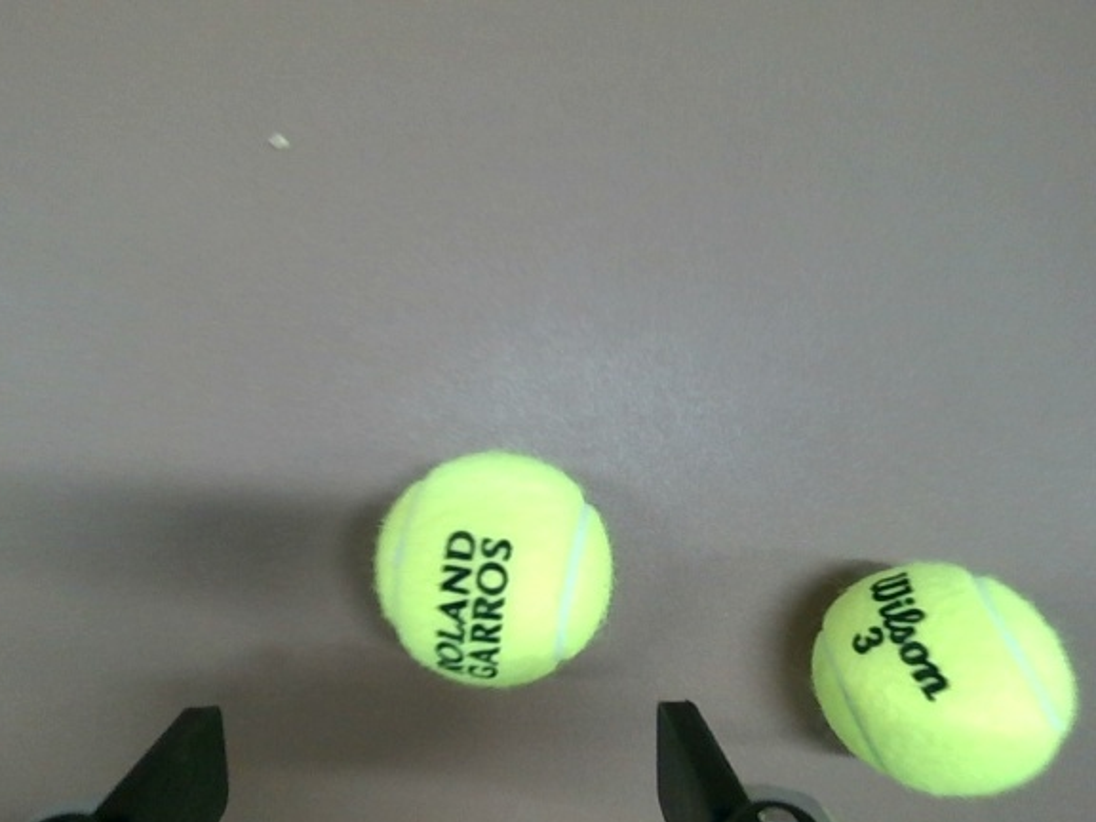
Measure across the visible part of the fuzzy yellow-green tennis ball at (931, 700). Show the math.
Physical size ≈ 6.4 cm
Opposite edges: (891, 774), (998, 582)
Size in pixels = √((998 - 891)² + (774 - 582)²) = 220 px
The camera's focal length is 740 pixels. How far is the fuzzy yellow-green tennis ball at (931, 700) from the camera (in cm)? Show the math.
Depth = focal length · physical size / size in pixels = 740 · 6.4 / 220 = 21.5 cm
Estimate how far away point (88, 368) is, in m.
0.24
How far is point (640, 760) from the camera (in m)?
0.25
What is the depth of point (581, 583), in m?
0.20
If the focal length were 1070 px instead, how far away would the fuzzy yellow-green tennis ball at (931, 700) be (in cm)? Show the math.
Depth = focal length · physical size / size in pixels = 1070 · 6.4 / 220 = 31.1 cm
